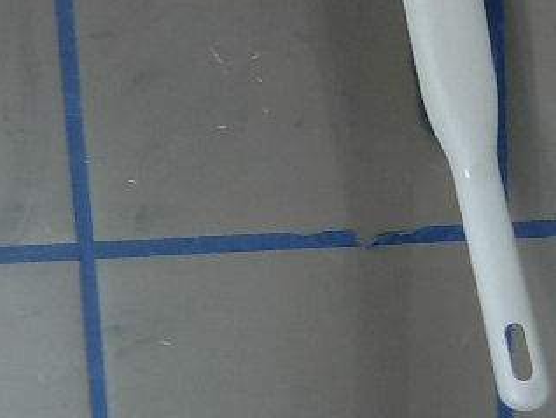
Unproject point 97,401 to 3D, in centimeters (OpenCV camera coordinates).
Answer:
(-10.5, 11.2, 48.4)

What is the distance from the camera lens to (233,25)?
0.448m

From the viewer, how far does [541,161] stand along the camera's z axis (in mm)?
455

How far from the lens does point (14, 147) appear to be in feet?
1.516

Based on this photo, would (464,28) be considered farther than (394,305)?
No

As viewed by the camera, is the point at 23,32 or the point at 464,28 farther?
the point at 23,32

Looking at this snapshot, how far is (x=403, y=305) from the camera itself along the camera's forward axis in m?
0.470

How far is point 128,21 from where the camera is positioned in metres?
0.449

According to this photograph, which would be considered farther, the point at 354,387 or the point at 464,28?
the point at 354,387

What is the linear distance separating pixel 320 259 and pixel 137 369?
0.408 ft

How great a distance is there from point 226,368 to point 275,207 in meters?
0.099

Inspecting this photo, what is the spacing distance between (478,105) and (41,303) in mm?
268

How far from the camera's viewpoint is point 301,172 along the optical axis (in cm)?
46.0

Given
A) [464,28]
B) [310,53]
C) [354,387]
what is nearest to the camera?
[464,28]

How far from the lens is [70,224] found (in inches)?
18.42

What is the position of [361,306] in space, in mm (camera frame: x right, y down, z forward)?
(48, 57, 471)

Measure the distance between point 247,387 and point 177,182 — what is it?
12.6 centimetres

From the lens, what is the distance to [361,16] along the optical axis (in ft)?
1.460

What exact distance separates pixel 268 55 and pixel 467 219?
0.144 m

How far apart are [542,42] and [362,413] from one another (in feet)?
0.782

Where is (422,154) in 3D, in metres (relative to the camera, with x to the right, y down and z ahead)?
(0.082, -0.031, 0.456)

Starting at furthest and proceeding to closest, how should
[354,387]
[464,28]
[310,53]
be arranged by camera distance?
[354,387], [310,53], [464,28]

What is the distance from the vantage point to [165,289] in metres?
0.472
